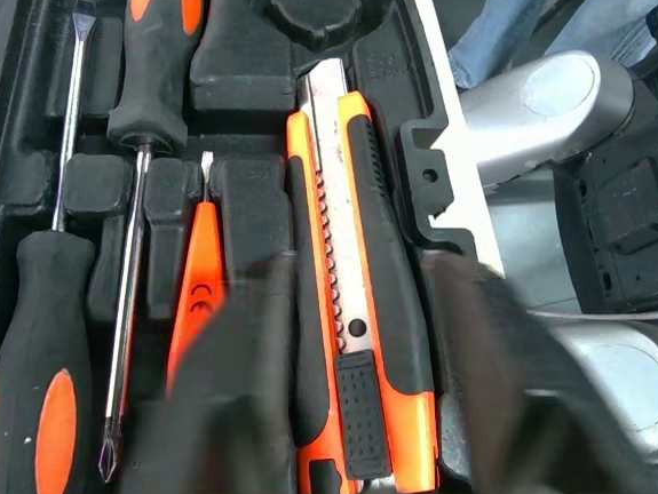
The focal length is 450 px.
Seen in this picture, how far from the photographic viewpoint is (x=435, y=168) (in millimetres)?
142

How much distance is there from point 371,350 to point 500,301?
0.051m

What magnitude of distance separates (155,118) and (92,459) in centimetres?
9.7

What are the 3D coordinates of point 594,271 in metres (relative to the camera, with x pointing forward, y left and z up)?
(0.367, -0.216, -0.020)

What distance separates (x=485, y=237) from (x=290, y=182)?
72 millimetres

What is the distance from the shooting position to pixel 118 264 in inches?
4.94

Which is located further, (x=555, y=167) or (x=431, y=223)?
(x=555, y=167)

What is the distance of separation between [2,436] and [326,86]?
0.135 m

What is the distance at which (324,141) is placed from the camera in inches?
5.84

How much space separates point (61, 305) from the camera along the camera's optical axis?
0.116m

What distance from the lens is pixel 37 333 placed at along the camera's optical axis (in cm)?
11.1

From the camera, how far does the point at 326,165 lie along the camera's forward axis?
0.145 meters

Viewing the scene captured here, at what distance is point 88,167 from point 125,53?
4.8 cm

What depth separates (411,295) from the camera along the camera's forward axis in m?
0.127

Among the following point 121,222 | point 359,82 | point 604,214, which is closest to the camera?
point 121,222

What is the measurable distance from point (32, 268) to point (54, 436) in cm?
4.4

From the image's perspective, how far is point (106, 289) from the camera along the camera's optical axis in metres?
0.123

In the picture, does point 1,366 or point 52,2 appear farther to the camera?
point 52,2

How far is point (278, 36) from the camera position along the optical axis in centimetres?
16.0

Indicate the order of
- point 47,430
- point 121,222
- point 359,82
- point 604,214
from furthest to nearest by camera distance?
point 604,214 → point 359,82 → point 121,222 → point 47,430

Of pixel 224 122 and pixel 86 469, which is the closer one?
pixel 86 469

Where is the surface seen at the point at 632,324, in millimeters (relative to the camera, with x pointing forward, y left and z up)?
(297, -200, -51)

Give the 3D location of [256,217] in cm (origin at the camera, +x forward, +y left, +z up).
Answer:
(13.2, 2.1, 0.9)
